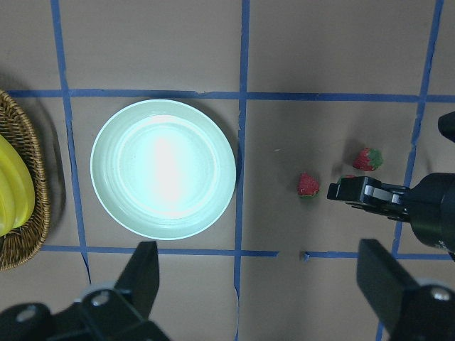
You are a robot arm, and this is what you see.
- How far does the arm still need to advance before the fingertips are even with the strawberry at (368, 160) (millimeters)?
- Approx. 284 millimeters
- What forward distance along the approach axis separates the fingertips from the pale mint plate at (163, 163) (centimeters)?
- Approx. 30.5 centimeters
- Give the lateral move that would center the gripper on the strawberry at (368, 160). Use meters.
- Right by 0.159 meters
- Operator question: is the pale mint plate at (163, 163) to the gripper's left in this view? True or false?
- True
